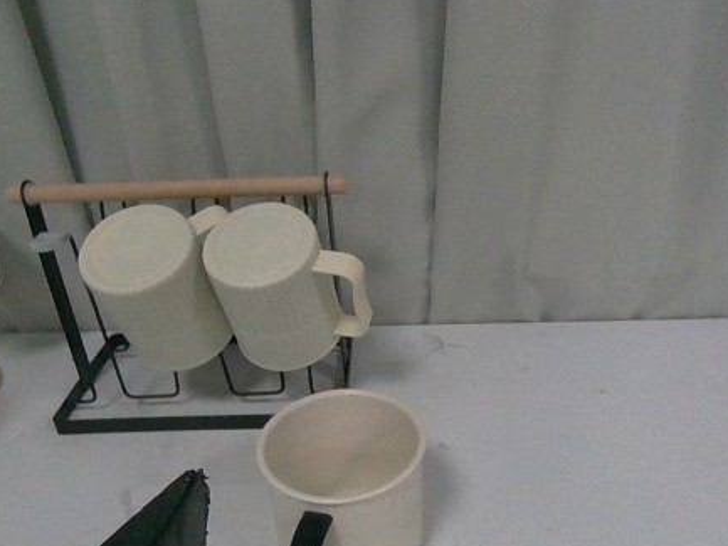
The lateral shift required before the jaws line up with the small white cup @ (142,269) is 0.169 metres to the left.
From where the picture was taken, the small white cup @ (142,269) is about 0.415 metres away.
